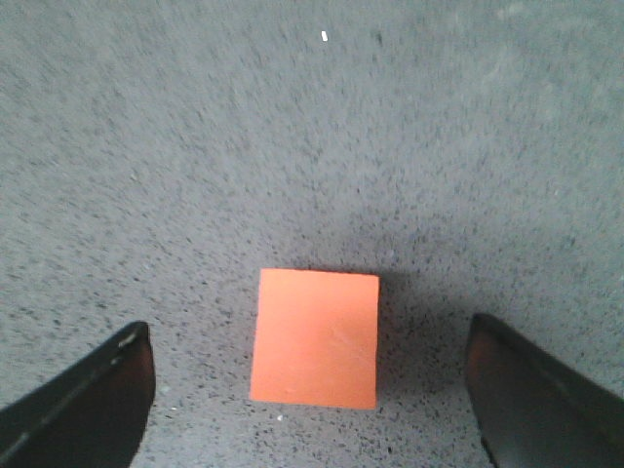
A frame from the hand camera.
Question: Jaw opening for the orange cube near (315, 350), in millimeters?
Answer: I'd put it at 58 millimeters.

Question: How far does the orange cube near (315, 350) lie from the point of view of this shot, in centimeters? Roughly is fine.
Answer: The orange cube near (315, 350) sits about 23 centimeters away.

